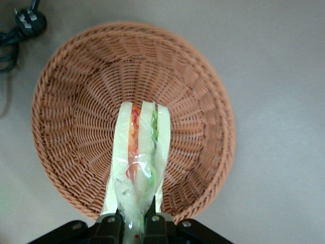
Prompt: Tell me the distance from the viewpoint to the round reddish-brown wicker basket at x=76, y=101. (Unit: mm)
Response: 316 mm

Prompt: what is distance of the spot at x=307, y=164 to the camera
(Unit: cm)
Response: 28.4 cm

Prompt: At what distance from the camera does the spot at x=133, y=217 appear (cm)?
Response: 12.3 cm

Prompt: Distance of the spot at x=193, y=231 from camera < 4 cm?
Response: nope

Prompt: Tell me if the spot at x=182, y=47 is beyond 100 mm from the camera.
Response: yep

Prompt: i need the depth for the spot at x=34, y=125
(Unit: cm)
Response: 28.9 cm

